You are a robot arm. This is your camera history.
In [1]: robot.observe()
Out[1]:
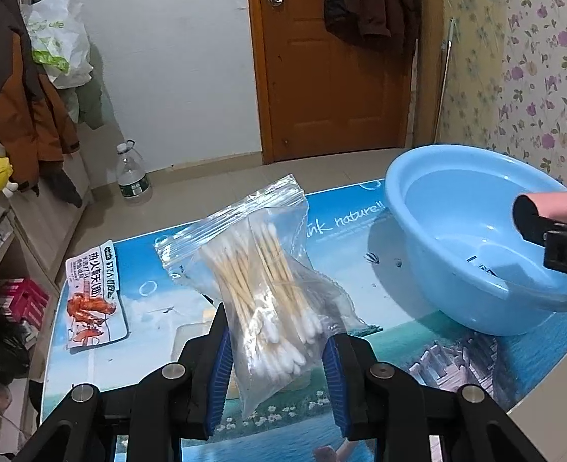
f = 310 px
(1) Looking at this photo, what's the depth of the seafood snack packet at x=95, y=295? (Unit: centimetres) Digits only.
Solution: 29.1
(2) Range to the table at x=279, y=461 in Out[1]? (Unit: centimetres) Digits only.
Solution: 16.7
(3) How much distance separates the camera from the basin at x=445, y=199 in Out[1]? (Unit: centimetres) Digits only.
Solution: 33.4
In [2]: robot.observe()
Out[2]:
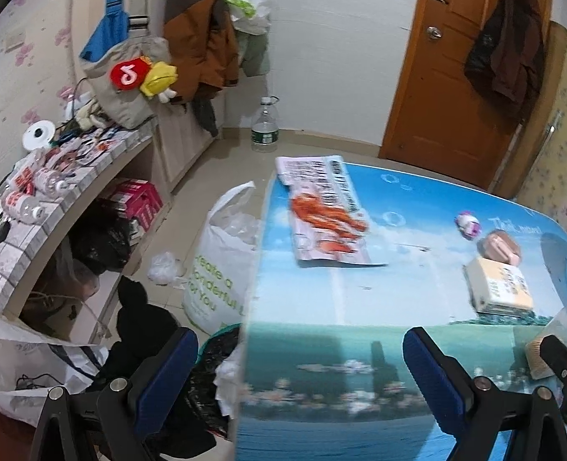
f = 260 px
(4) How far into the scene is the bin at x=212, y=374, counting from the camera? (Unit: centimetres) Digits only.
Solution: 43.4
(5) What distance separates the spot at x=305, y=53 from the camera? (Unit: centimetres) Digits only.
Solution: 115.2
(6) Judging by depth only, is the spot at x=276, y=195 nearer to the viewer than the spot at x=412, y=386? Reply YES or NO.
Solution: NO.
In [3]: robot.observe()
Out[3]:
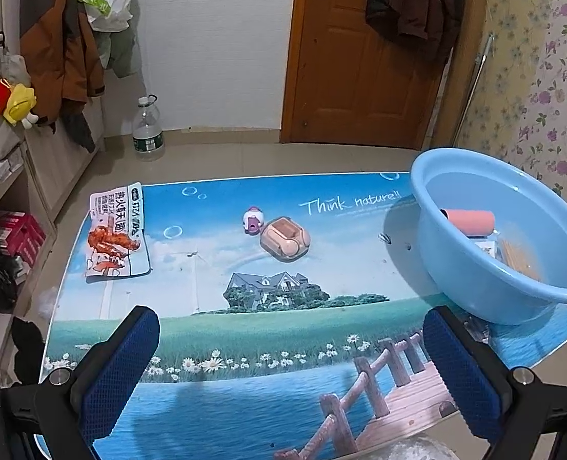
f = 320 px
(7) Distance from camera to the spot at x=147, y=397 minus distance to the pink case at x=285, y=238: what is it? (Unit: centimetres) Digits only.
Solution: -11.0
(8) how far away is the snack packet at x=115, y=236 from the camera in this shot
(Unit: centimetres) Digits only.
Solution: 31.2
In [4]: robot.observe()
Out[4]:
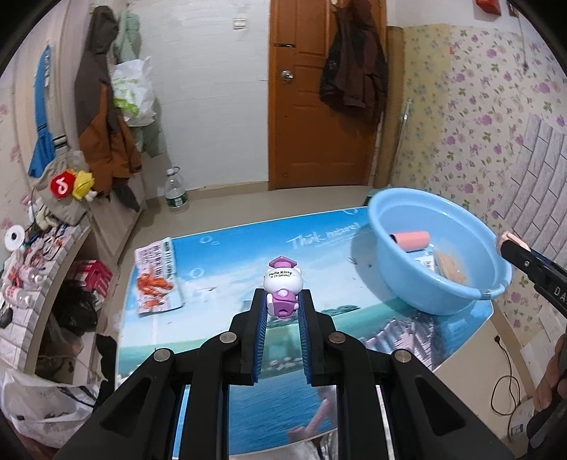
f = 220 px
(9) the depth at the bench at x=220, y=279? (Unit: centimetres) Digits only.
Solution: 30.1
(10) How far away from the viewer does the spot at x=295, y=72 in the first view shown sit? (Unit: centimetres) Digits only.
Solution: 140.3
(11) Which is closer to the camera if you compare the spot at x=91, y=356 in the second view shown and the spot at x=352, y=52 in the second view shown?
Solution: spot at x=91, y=356 in the second view shown
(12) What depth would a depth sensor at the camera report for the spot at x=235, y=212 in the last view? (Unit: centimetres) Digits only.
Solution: 144.8
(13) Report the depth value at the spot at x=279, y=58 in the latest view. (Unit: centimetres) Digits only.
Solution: 105.7
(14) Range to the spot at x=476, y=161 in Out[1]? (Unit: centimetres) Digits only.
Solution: 32.4
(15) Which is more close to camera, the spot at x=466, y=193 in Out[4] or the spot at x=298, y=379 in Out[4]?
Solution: spot at x=298, y=379 in Out[4]
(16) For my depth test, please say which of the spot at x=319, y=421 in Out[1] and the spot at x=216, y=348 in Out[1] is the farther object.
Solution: spot at x=319, y=421 in Out[1]
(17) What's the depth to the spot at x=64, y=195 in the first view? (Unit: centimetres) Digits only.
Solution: 107.3
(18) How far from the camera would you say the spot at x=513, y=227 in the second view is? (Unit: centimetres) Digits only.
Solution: 24.8
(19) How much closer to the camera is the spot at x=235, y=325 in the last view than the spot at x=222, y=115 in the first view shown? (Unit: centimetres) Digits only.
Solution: 138.6
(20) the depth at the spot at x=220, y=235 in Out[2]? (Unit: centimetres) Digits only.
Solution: 54.2
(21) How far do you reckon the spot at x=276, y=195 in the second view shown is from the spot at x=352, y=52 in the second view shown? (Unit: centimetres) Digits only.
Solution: 132.0
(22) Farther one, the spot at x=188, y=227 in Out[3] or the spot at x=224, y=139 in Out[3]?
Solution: spot at x=224, y=139 in Out[3]
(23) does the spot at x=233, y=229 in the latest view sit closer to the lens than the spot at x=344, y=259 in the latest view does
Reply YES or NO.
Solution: NO.
